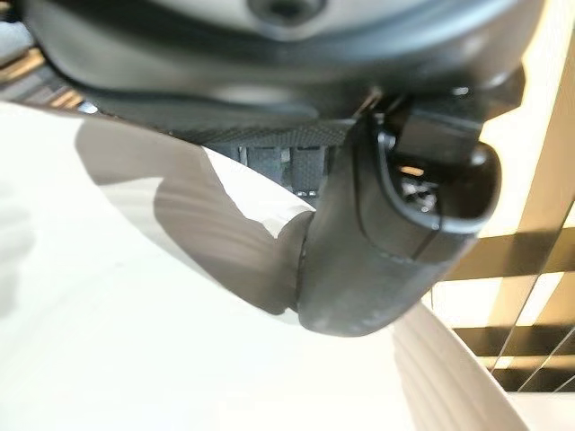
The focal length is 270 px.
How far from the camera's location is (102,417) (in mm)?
75

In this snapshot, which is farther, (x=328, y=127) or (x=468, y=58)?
(x=328, y=127)

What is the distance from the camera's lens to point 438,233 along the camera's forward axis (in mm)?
40

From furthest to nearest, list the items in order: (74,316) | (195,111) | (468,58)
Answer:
(74,316) → (195,111) → (468,58)

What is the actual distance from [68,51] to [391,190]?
5.7 centimetres

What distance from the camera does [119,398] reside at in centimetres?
7.8

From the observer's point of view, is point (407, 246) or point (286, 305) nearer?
point (407, 246)

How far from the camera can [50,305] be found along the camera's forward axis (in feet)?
0.232

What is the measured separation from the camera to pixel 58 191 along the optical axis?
2.74 inches

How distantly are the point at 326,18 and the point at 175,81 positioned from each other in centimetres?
2.8

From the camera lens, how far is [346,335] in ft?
0.247

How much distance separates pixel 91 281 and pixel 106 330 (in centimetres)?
1.5

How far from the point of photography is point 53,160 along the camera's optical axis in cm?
6.6

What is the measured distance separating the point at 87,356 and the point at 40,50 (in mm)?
74

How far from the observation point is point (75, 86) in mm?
49

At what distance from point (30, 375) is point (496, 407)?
12.3 cm

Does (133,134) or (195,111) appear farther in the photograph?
(133,134)

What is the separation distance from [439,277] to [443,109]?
2.7 cm

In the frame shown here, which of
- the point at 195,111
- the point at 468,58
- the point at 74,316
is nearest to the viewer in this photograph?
the point at 468,58

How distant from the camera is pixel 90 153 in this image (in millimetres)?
72

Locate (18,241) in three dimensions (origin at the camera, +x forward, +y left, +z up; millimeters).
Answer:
(64, 66, -4)

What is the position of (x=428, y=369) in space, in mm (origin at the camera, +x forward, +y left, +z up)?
(84, -39, -43)

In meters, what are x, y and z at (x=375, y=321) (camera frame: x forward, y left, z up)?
(0.062, -0.017, -0.022)
